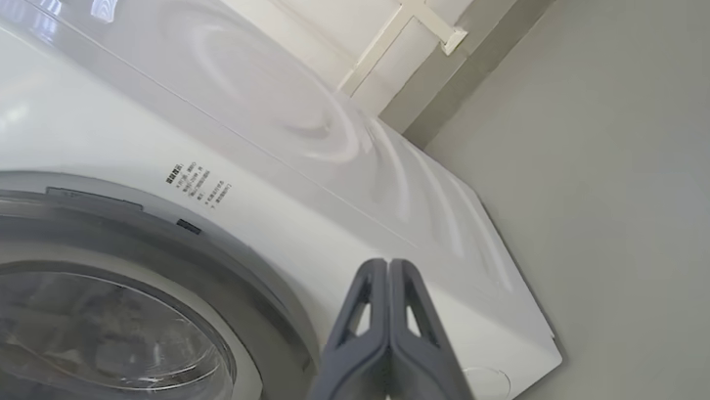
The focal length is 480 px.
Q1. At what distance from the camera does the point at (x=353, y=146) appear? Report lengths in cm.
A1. Somewhere near 59.8 cm.

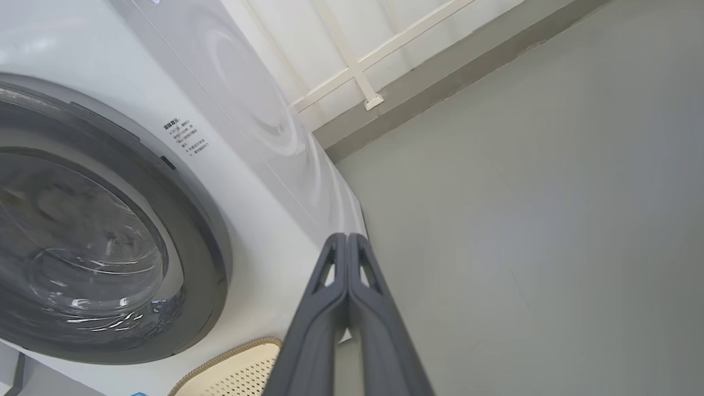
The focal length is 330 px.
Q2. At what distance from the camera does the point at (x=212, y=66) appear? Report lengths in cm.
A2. Somewhere near 44.5 cm.

